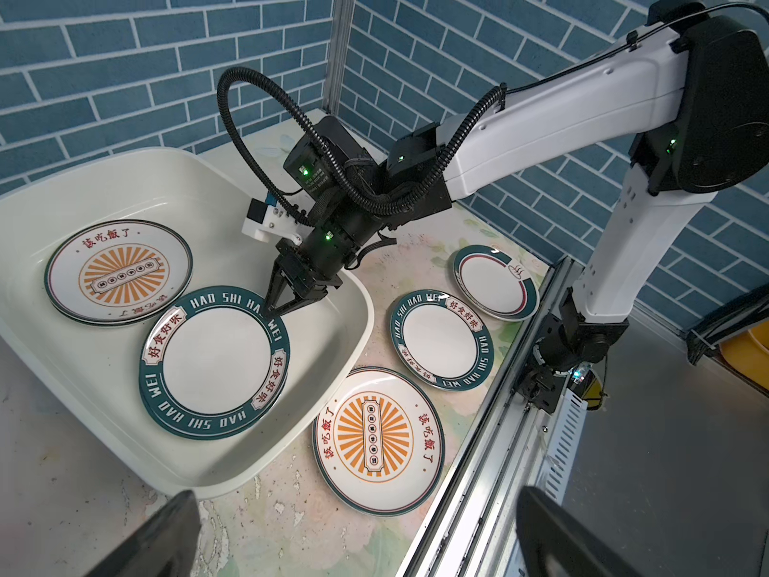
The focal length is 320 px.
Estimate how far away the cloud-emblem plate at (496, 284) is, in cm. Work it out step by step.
Real size ≈ 18.3 cm
Edge pixels: (453, 257), (537, 308)
Apparent size = sqrt((537 - 453)^2 + (308 - 257)^2) = 98 px
Distance = focal length * real size / apparent size = 320 * 18.3 / 98 = 59.8 cm
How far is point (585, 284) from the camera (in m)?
0.430
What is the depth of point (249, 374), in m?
0.426
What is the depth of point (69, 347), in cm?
40.9
